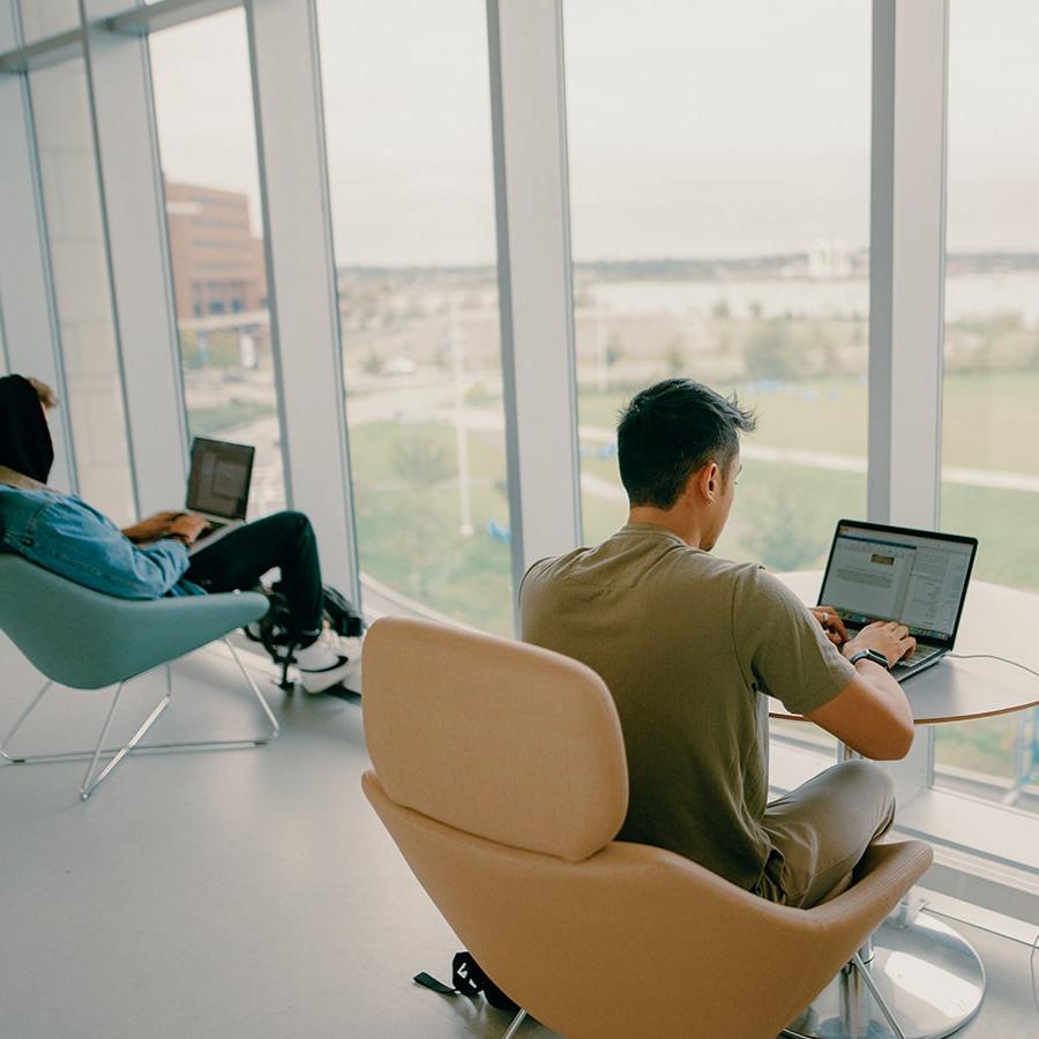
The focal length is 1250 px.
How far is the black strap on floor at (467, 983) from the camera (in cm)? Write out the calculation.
Edges: (413, 978), (520, 1008)
Physical size ≈ 22.4 cm
Size in the image = √((520 - 413)² + (1008 - 978)²) = 111 px
Distance = focal length × physical size / size in the image = 1250 × 22.4 / 111 = 252.3 cm
